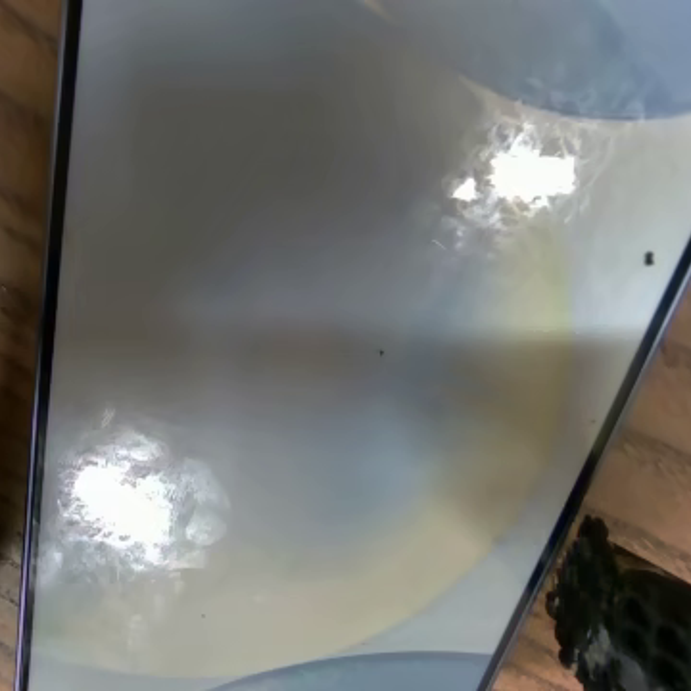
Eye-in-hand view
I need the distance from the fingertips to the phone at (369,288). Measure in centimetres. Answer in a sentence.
Distance is 4.5 cm.
